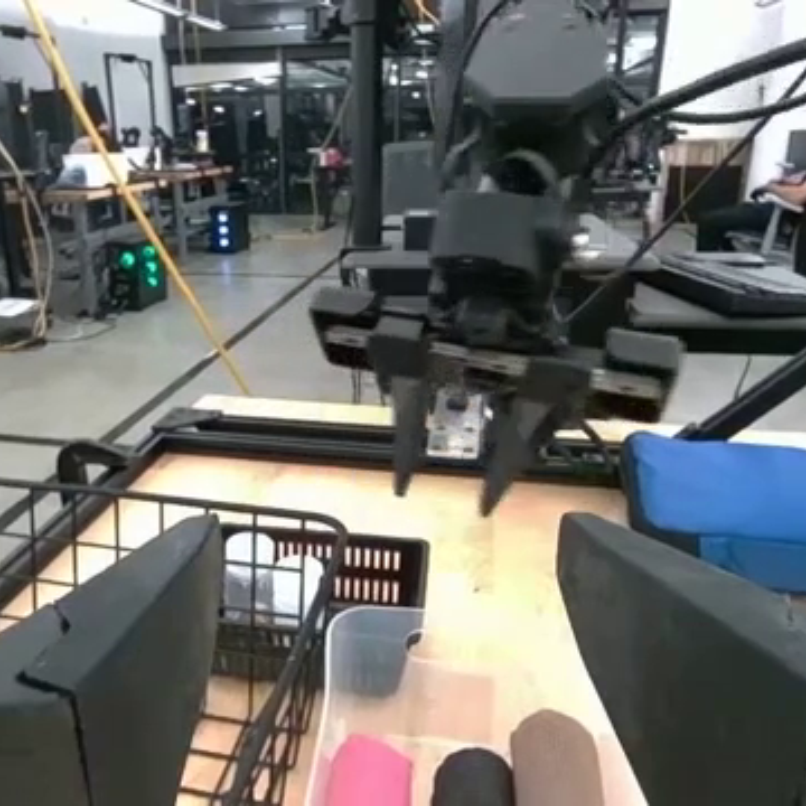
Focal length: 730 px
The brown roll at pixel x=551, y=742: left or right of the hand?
right

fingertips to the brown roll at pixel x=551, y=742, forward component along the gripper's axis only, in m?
0.163 meters

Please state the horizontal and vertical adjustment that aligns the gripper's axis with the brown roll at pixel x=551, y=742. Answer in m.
right by 0.093 meters, down by 0.201 meters

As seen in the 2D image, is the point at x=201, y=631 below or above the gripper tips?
below

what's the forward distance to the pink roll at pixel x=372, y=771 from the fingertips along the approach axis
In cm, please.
15.4 centimeters

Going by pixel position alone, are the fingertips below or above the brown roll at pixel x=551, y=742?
above

